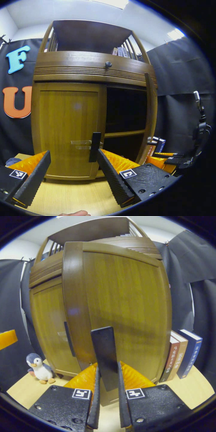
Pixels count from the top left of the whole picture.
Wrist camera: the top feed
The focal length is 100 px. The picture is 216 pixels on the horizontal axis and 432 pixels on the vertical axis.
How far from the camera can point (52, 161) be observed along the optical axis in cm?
27.4

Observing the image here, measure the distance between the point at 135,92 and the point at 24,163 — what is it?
0.468 meters

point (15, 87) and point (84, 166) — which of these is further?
point (15, 87)

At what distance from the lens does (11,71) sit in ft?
1.403

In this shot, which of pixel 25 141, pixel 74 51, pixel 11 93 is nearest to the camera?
pixel 74 51

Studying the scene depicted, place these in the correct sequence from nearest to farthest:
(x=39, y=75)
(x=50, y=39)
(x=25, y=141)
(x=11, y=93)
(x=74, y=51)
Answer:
(x=39, y=75)
(x=74, y=51)
(x=50, y=39)
(x=11, y=93)
(x=25, y=141)

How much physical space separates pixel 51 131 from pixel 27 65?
28.26 inches

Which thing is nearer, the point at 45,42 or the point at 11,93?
the point at 45,42

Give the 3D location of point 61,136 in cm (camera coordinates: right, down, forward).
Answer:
(-15.4, 11.4, 28.3)

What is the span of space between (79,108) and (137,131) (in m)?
0.287

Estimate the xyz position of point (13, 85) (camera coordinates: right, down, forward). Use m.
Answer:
(-0.701, -0.218, 0.451)

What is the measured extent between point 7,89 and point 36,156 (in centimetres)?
77.1

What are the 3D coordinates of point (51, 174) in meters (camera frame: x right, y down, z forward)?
(-0.214, 0.344, 0.275)

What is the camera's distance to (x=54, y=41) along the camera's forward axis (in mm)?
421

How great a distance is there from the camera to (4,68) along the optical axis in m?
0.373

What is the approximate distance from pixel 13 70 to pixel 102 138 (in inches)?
34.52

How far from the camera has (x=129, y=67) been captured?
1.200 ft

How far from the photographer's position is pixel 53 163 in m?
0.275

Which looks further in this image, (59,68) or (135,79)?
(135,79)

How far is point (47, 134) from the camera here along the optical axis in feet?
0.868

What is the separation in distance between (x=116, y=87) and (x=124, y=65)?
11.7cm

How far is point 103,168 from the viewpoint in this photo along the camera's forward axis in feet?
0.373

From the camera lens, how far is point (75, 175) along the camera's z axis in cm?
31.4
